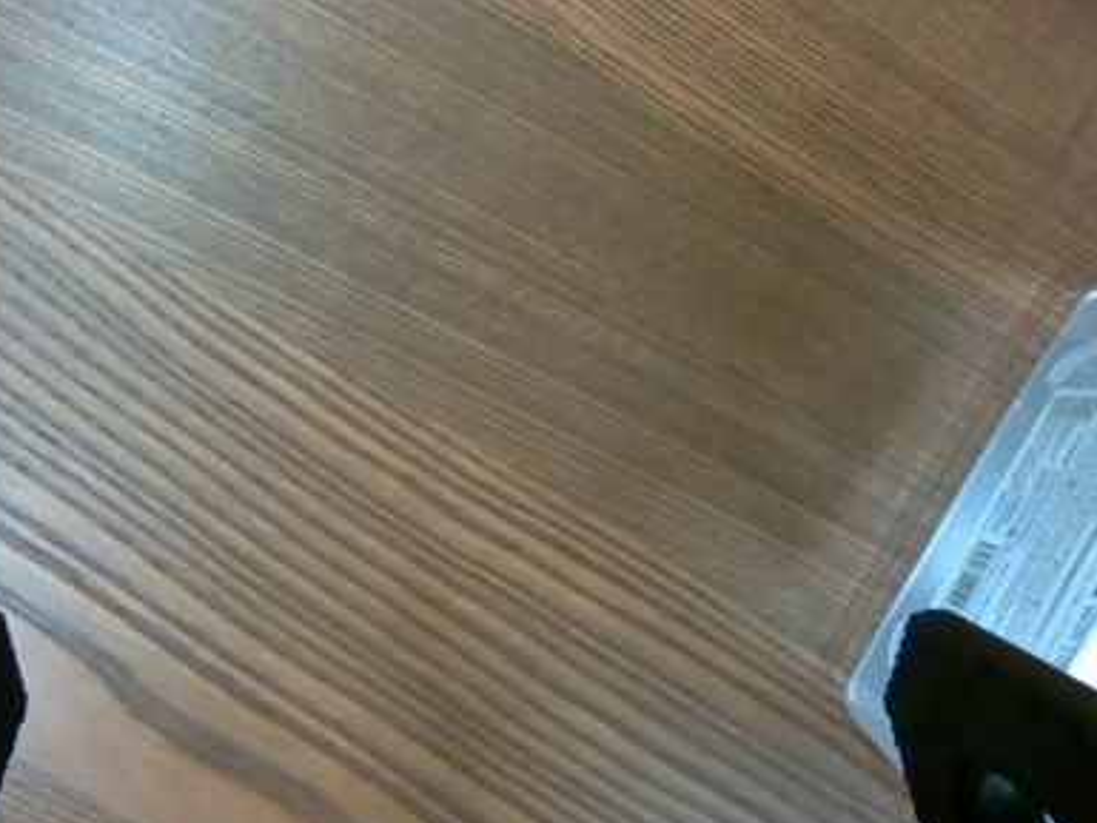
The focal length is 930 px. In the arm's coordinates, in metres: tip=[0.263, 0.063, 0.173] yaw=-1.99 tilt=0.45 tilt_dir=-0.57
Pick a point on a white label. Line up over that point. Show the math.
White label: pixel (1084, 494)
Going straight down, the gripper lands at: (417, 431)
Error right in the picture ≈ 0.175 m
Error up in the picture ≈ -0.011 m
Picture right, in the arm's axes = (cos(yaw), sin(yaw)) = (cos(-1.99), sin(-1.99)) = (-0.407, -0.913)
Picture up, in the arm's axes = (-sin(yaw), cos(yaw)) = (0.913, -0.407)
Move = error right · picture right + error up · picture up = 0.175 · (-0.407, -0.913) + (-0.011) · (0.913, -0.407) = (-0.081, -0.155) m
Target = tip + move = (0.263, 0.063) + (-0.081, -0.155) = (0.182, -0.092) m
Length of the move = √((-0.081)² + (-0.155)²) = 0.175 m
Lined up already (within 0.02 m)? 0.175 ≥ 0.02, so no
